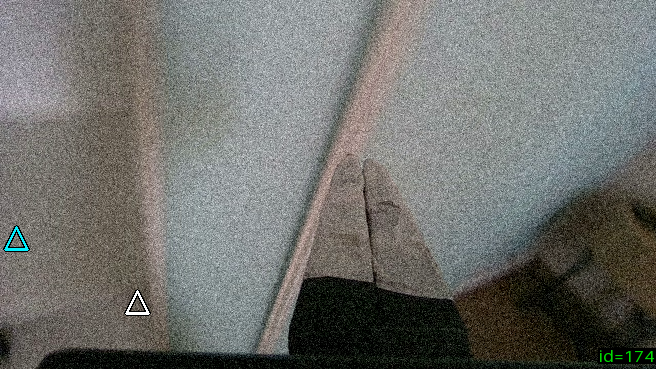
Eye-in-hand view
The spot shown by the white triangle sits 51.8cm from the camera.
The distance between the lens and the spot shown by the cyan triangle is 48.6cm.
